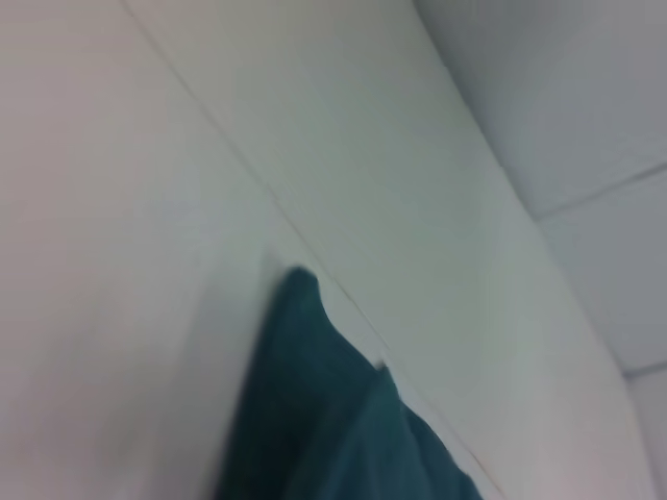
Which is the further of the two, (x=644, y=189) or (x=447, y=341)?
(x=644, y=189)

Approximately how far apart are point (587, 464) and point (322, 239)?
0.47m

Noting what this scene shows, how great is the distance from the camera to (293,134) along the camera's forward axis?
1.228ft

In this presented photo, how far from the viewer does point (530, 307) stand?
725mm

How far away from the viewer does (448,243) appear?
55.6 cm

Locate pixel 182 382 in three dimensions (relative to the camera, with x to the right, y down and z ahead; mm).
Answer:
(-51, 45, 224)

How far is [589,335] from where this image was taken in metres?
0.99

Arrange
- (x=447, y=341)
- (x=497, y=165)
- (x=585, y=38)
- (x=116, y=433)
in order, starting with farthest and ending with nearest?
(x=497, y=165)
(x=585, y=38)
(x=447, y=341)
(x=116, y=433)

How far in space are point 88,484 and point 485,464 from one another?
0.31 metres

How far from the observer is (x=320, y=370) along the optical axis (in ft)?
0.97

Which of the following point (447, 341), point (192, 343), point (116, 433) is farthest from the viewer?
point (447, 341)

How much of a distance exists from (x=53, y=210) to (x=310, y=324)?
13.6 cm

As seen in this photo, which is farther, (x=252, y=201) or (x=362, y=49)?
(x=362, y=49)

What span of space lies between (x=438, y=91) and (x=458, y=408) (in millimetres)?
444

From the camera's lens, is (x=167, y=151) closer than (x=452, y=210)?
Yes

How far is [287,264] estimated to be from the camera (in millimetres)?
314

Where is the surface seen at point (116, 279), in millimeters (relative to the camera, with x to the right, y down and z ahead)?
(-71, 9, 215)

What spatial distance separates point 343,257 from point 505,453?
0.707 ft

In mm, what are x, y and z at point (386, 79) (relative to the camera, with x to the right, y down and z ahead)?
(54, -159, 580)

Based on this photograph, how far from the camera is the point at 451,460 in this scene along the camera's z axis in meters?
0.38

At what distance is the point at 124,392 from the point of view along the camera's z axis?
201 millimetres

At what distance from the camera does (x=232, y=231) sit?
11.20 inches

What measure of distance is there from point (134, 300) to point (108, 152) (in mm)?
58
